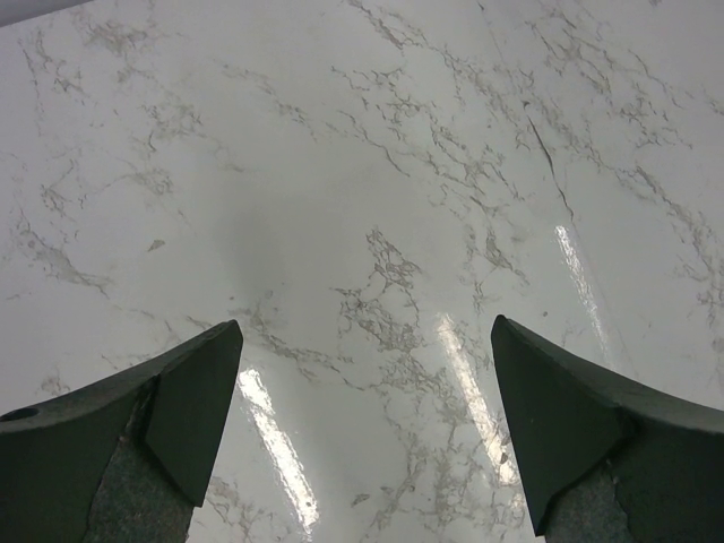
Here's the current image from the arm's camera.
camera depth of the spot at pixel (527, 153) - 13.7 inches.
farther from lens, the spot at pixel (705, 243) or the spot at pixel (212, 415) - The spot at pixel (705, 243).
the spot at pixel (55, 320) vs the spot at pixel (673, 76) farther - The spot at pixel (673, 76).
lens-to-spot at pixel (406, 344) distance - 12.8 inches.
